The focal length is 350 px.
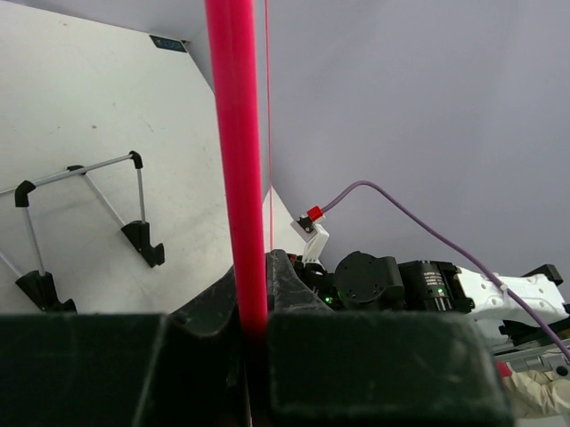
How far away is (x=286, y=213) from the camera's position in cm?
88.3

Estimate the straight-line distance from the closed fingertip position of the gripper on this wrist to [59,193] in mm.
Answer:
408

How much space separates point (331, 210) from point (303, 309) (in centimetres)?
81.8

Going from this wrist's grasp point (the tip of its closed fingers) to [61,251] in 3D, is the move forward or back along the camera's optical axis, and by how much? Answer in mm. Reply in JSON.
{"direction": "forward", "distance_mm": 265}

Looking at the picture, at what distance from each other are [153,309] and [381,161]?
59.0 centimetres

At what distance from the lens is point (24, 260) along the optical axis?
38.0 centimetres

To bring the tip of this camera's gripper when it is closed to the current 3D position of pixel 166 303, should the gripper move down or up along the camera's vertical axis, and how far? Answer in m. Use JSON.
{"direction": "down", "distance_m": 0.107}

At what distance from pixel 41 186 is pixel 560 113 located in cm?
87.5

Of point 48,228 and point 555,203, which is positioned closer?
point 48,228

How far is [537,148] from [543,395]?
56.33 inches

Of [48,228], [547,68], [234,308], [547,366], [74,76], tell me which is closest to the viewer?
[234,308]

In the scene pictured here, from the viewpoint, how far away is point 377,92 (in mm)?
774

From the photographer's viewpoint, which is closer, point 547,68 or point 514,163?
point 547,68

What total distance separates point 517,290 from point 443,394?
1.741 ft

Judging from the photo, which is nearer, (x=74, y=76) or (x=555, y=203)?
(x=74, y=76)

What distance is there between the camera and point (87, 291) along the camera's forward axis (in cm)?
41.6

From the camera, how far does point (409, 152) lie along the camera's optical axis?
0.784 metres

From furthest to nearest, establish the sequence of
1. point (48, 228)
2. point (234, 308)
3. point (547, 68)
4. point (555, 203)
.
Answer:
1. point (555, 203)
2. point (547, 68)
3. point (48, 228)
4. point (234, 308)

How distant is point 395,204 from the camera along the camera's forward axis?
2.677 feet

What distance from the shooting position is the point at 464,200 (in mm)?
767

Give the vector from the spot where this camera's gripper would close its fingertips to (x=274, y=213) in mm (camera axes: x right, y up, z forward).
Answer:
(-3, 24, 687)

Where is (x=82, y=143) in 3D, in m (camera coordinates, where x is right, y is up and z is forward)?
(-0.288, 0.108, 0.509)

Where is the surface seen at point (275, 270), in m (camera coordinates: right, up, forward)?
(-0.001, -0.018, 0.113)

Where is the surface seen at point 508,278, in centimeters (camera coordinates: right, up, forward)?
(31.0, -8.4, 46.5)

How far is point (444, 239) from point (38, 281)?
0.755 metres

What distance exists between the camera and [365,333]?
0.033m

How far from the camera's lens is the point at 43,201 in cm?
42.5
